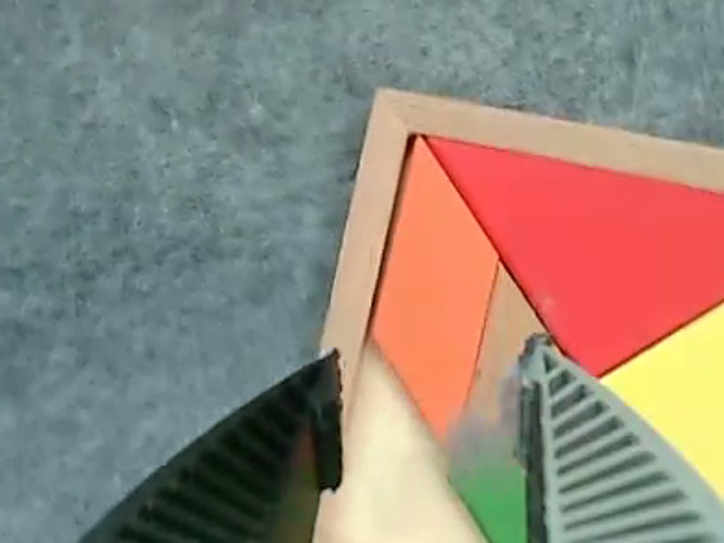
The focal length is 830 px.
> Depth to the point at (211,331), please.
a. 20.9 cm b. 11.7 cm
a
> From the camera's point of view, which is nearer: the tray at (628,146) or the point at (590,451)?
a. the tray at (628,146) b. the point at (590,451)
b
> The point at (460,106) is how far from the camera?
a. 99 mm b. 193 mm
b
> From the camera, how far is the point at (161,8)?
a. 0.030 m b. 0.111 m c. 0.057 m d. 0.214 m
d
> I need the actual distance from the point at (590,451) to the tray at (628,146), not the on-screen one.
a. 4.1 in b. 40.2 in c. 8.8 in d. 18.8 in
a
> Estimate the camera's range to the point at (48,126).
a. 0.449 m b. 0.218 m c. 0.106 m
b
